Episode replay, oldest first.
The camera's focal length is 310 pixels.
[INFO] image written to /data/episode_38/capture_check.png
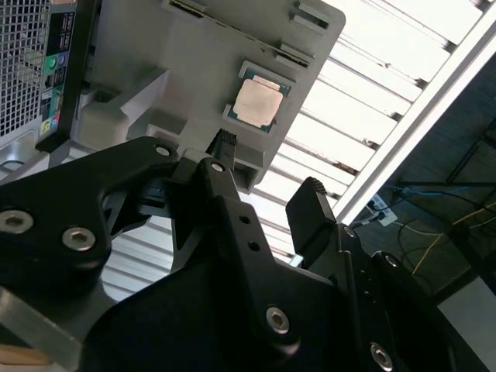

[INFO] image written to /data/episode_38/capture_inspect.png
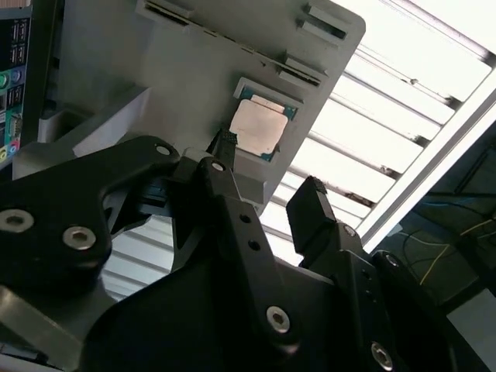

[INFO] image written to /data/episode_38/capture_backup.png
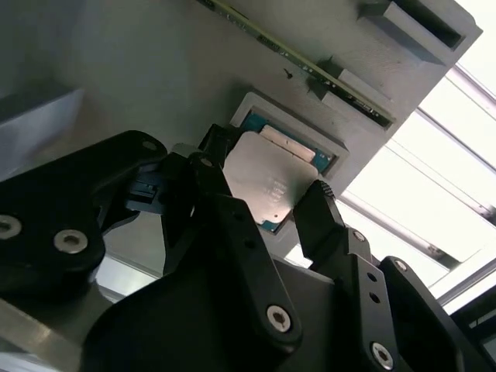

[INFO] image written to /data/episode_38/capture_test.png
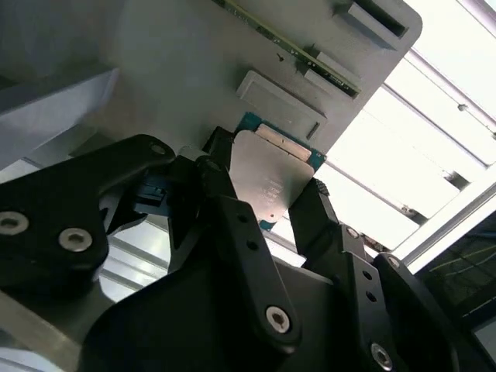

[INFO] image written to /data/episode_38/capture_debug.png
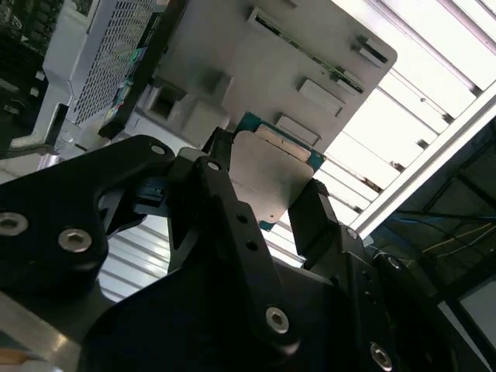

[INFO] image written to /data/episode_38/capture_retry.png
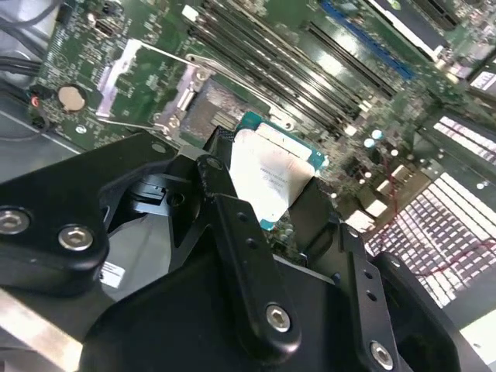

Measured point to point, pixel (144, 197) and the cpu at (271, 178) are 67 mm apart.
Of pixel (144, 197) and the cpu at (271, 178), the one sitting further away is the cpu at (271, 178).
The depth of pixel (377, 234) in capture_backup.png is 193 mm.
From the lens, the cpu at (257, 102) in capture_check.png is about 314 mm away.
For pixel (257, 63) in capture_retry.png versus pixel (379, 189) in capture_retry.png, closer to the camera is pixel (257, 63) in capture_retry.png.
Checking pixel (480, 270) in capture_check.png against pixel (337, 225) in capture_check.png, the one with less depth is pixel (337, 225) in capture_check.png.
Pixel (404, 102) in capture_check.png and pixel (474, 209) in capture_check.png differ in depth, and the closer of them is pixel (404, 102) in capture_check.png.
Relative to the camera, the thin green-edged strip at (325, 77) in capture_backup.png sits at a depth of 113 mm.
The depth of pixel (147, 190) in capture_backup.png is 104 mm.
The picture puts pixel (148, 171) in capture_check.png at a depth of 98 mm.
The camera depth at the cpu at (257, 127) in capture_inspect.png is 259 mm.
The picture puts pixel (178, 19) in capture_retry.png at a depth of 223 mm.
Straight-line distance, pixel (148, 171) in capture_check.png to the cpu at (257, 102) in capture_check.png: 233 mm.
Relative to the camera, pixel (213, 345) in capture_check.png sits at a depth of 62 mm.
